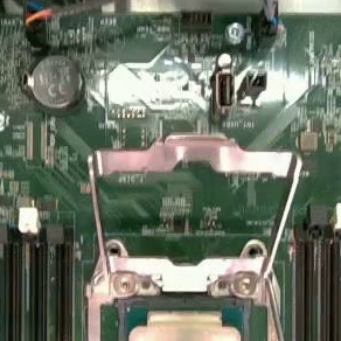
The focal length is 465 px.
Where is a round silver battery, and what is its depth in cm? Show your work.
Pixel: (52, 83)
Edges: (36, 63), (77, 104)
Size in pixels = √((77 - 36)² + (104 - 63)²) = 58 px
Real size ≈ 2.2 cm
Depth = focal length · real size / size in pixels = 465 · 2.2 / 58 = 17.6 cm
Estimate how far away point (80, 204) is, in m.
0.185
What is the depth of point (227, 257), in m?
0.184
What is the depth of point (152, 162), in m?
0.128
